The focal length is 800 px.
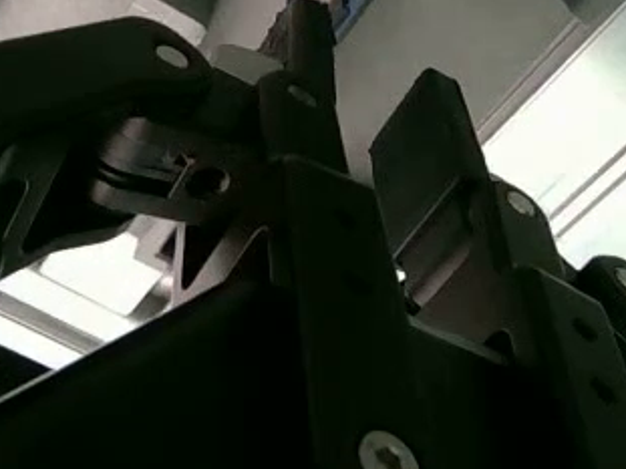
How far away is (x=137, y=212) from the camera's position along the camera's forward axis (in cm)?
11.8

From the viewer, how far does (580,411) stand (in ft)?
0.28

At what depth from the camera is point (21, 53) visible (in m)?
0.10

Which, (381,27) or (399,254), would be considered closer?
(399,254)

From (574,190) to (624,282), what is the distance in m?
0.10

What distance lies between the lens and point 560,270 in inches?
4.69

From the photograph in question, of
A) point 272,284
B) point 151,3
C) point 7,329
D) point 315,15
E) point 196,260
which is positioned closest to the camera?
point 272,284

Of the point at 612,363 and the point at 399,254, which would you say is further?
the point at 399,254

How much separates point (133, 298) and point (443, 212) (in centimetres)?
14.4

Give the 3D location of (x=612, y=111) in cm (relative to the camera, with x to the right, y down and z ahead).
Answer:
(7.8, -3.2, 20.6)

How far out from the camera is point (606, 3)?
0.16 meters

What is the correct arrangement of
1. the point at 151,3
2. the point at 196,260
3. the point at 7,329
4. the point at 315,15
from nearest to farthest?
the point at 196,260, the point at 315,15, the point at 151,3, the point at 7,329

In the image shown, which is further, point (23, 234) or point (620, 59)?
point (620, 59)

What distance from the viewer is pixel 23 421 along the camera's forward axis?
6.5 centimetres

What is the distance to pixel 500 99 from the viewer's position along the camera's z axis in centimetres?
20.1

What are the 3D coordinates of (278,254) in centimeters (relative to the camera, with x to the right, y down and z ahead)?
(-0.4, 0.2, 9.0)

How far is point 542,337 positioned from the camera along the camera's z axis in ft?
0.31

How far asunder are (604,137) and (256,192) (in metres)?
0.14

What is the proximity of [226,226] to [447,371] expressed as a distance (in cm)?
4.3

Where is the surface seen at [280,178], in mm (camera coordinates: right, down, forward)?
(-4, -7, 98)

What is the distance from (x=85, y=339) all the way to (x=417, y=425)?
8.18 inches

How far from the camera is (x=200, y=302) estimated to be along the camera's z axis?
0.278 feet

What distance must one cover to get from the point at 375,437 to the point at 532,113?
0.503 feet
